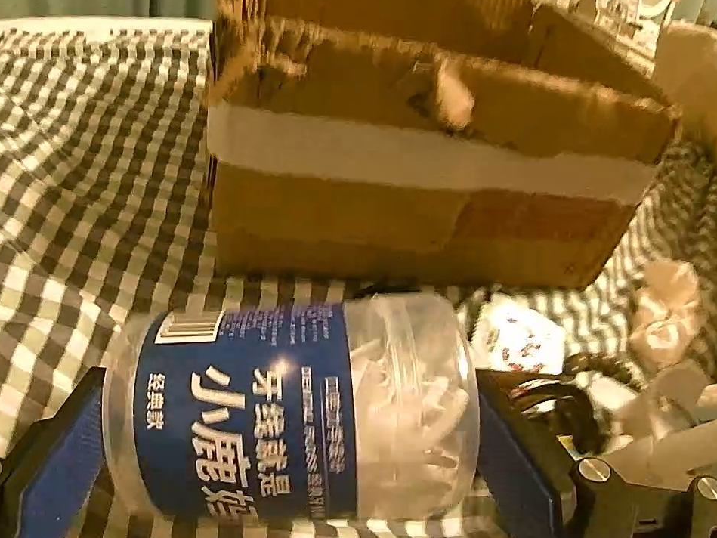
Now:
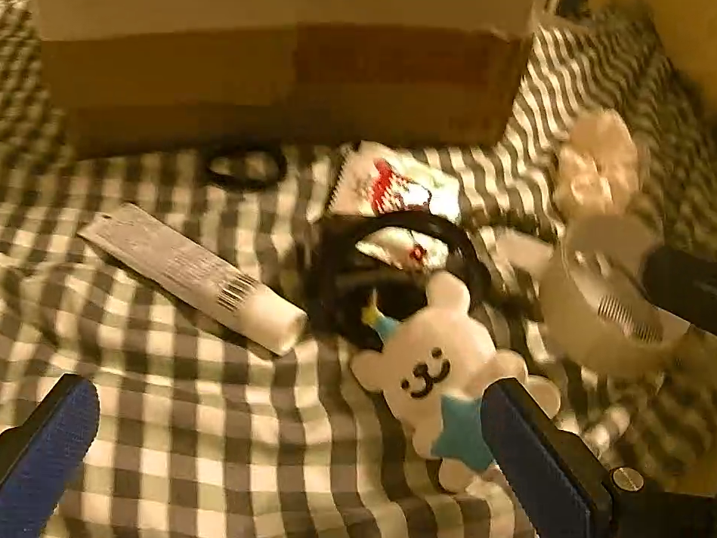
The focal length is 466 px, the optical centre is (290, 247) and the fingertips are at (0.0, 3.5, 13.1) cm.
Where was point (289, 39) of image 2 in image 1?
[462, 200]
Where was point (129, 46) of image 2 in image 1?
[318, 187]
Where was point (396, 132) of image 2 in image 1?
[515, 277]
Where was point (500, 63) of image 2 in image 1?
[613, 223]
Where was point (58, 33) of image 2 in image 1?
[248, 162]
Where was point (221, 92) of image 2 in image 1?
[388, 237]
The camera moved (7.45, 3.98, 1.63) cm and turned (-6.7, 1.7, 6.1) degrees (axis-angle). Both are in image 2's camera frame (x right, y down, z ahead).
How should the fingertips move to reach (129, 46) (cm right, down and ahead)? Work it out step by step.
Match in image 1: (318, 187)
Lens distortion: too large to triangulate
Depth ≈ 19.0 cm
Right of the camera ≈ -7.4 cm
Down from the camera ≈ -9.2 cm
From the fingertips = (right, down, depth) - fingertips = (-7.4, -9.2, 19.0) - (0.0, 3.5, 13.1) = (-7.4, -12.7, 5.9) cm
Is that point where the fingertips would close? no
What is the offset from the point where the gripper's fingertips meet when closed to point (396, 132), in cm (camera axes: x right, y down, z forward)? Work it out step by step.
Match in image 1: (515, 277)
Lens distortion: too large to triangulate
Depth ≈ 26.3 cm
Right of the camera ≈ 6.2 cm
Down from the camera ≈ -6.8 cm
From the fingertips = (right, down, depth) - fingertips = (6.2, -6.8, 26.3) - (0.0, 3.5, 13.1) = (6.2, -10.3, 13.2) cm
Is that point where the fingertips would close? no
